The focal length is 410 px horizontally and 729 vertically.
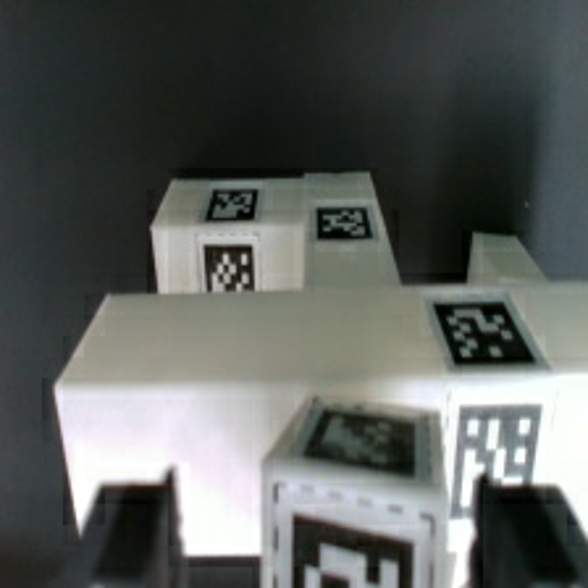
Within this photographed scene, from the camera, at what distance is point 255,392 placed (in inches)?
3.90

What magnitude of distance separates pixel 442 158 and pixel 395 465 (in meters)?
0.14

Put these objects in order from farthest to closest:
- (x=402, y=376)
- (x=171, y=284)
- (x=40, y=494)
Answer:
(x=40, y=494)
(x=171, y=284)
(x=402, y=376)

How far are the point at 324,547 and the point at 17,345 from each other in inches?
8.04

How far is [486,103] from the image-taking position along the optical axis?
18.2 centimetres

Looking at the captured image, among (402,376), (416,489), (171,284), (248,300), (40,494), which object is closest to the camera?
(416,489)

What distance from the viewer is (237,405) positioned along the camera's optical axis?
0.10 m

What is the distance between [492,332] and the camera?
10.9cm

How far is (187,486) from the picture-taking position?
105 millimetres

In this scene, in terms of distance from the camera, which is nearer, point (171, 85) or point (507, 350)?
point (507, 350)

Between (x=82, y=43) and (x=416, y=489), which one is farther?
(x=82, y=43)

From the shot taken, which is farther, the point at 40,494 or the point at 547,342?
the point at 40,494

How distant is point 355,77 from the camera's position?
18.0 cm

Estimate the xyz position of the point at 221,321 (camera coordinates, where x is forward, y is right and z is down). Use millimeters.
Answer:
(114, -21, 5)

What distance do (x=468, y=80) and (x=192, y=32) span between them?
0.12 m

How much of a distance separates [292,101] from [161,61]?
0.06 meters

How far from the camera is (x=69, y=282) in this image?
0.668ft

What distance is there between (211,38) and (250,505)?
11.8cm

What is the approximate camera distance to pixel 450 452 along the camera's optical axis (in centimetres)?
10.2

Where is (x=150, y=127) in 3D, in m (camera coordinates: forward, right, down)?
(0.186, -0.066, -0.041)

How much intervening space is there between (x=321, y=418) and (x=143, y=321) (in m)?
0.06

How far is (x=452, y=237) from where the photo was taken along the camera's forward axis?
7.72 inches

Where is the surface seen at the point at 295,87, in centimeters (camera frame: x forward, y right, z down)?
(18.1, -0.1, -5.0)
